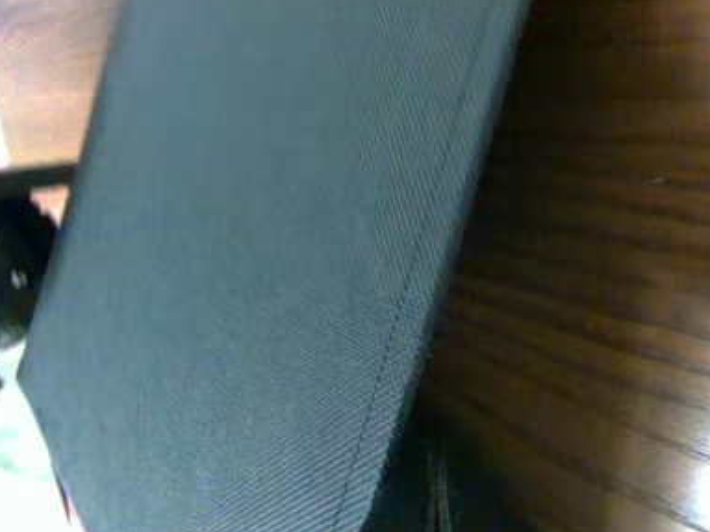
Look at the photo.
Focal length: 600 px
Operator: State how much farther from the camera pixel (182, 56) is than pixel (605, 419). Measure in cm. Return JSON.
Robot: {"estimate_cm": 7.9}
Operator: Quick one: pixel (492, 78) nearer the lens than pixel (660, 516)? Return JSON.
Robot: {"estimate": true}
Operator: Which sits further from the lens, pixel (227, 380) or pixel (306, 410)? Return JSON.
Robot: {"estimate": "pixel (227, 380)"}
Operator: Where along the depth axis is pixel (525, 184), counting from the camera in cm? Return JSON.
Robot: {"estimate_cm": 11.6}
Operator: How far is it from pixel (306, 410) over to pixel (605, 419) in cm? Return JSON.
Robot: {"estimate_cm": 5.8}
